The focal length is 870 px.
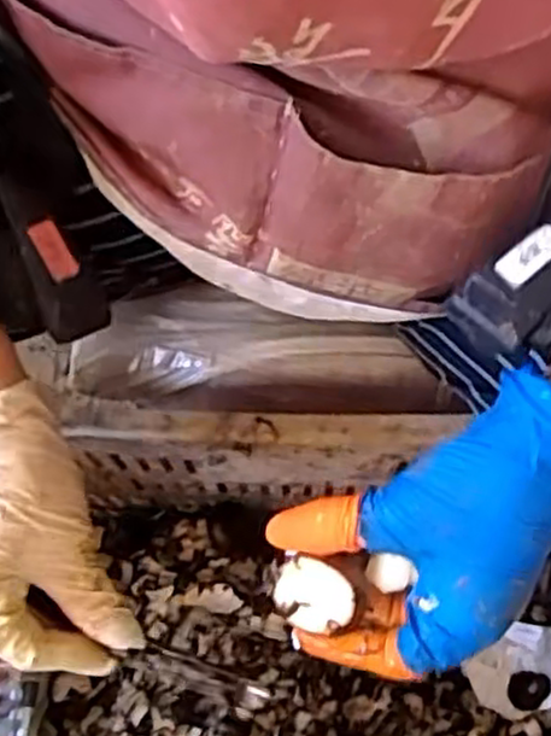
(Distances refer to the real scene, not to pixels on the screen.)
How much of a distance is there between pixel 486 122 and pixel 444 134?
0.054ft

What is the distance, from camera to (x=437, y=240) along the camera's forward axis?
348 mm

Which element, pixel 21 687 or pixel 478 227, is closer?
pixel 478 227

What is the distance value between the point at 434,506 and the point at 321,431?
0.187 metres

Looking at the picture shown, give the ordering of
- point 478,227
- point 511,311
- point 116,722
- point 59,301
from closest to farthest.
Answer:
1. point 511,311
2. point 478,227
3. point 59,301
4. point 116,722

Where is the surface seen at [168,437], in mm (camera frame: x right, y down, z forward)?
(-60, 40, 492)

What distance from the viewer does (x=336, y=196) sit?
1.090ft

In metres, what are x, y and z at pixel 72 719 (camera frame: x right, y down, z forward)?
(-0.146, 0.252, 0.606)

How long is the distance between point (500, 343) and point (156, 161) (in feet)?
0.560

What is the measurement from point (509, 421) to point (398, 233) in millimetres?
88

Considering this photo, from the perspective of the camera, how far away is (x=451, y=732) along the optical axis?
0.621 meters

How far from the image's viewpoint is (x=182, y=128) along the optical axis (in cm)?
34.6

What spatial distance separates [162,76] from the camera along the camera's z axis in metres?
0.335

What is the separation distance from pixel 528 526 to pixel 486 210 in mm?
122

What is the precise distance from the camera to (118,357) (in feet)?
1.766

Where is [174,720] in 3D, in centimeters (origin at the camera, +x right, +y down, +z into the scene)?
(-6.5, 22.2, 52.8)

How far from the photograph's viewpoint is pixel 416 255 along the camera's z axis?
353 millimetres

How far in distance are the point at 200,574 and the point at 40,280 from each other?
11.97 inches

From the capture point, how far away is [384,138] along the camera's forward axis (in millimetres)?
332

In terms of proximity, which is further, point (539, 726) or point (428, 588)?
point (539, 726)

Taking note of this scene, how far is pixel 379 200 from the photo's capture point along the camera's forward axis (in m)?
0.333

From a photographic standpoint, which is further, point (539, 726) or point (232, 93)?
point (539, 726)

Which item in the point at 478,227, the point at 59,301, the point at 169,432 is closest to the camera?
the point at 478,227
